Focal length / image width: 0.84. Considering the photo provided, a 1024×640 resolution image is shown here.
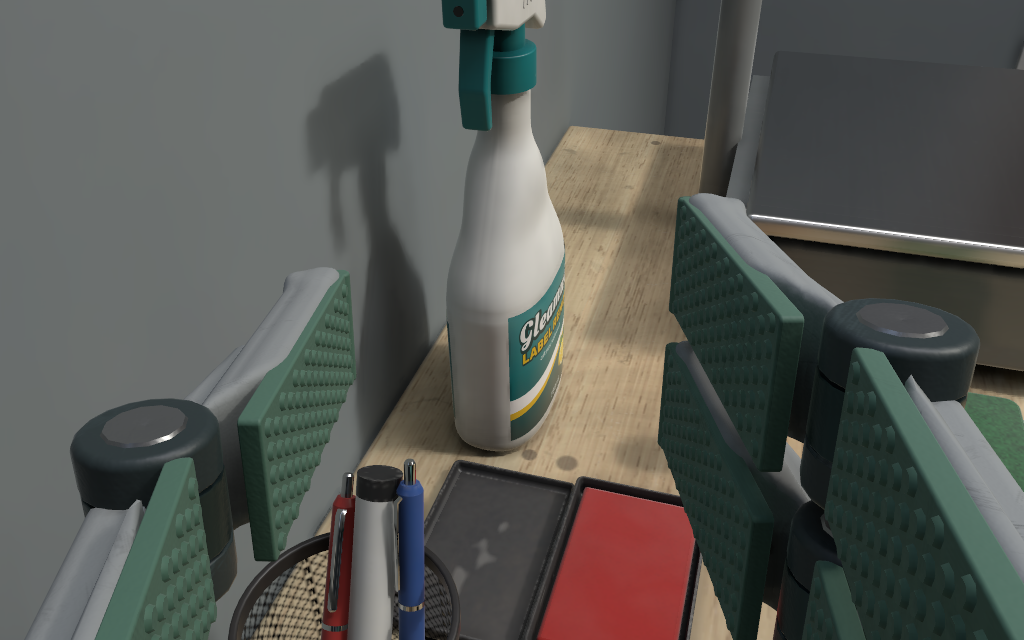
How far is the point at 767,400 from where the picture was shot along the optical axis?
0.128 m

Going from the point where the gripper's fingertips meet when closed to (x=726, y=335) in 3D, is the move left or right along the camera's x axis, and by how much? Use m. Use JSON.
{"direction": "right", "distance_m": 0.037}

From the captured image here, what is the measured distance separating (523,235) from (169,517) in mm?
356

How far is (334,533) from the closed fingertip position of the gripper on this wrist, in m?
0.180

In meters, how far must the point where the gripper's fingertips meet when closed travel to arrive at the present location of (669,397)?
0.040

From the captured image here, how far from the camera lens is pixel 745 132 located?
68.0 cm

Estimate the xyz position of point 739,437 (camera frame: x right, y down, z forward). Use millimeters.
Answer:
(41, 21, 157)

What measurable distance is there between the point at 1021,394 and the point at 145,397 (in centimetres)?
51.3

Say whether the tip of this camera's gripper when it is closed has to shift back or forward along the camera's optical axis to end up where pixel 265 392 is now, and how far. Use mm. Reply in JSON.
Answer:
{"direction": "back", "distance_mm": 39}

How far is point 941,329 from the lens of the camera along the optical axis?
0.115 meters

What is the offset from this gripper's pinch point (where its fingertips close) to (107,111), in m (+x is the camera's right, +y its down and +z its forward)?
(-0.128, -0.076, 0.101)

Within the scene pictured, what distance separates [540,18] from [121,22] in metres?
0.219

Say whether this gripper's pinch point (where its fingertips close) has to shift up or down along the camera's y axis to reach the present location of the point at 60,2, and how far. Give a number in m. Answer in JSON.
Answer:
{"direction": "up", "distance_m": 0.102}

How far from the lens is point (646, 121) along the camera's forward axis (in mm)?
1502

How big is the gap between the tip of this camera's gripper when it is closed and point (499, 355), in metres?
0.293

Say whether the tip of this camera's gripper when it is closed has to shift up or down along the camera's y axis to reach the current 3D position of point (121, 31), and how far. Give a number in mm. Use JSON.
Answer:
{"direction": "up", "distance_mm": 102}

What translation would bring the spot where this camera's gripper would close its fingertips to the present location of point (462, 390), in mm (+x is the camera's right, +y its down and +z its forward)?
(-28, 30, 316)

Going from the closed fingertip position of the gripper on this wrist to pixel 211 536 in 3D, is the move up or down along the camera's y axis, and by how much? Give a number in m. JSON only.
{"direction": "down", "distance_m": 0.022}

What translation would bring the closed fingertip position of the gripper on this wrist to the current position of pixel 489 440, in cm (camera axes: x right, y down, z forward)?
(-1.3, 6.0, 33.0)

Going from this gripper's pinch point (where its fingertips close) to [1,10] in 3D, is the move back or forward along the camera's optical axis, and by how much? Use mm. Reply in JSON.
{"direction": "forward", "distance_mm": 58}
